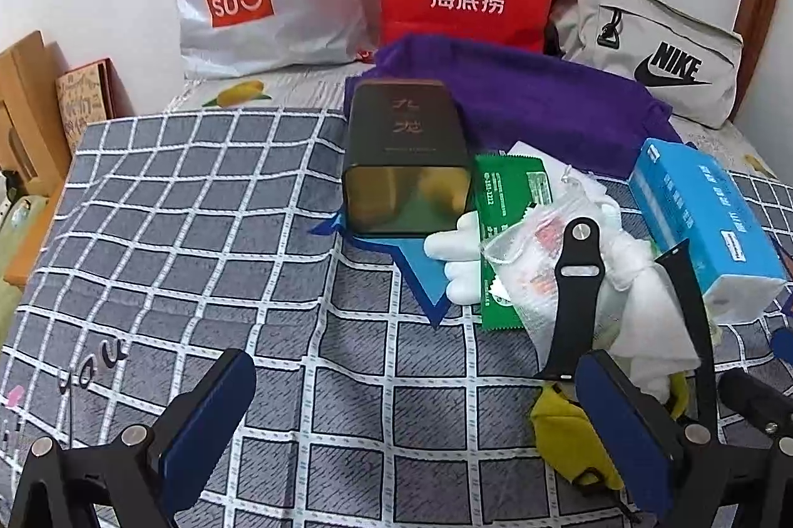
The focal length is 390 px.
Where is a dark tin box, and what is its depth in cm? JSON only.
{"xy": [405, 159], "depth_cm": 22.3}
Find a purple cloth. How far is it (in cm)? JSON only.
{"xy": [517, 90], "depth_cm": 43.1}
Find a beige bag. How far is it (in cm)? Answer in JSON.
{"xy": [655, 52], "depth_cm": 41.7}
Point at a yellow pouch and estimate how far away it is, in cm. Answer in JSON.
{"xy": [574, 440], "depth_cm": 15.2}
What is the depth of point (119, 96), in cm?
57.8
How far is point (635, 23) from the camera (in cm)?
41.1
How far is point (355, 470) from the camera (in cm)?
15.3
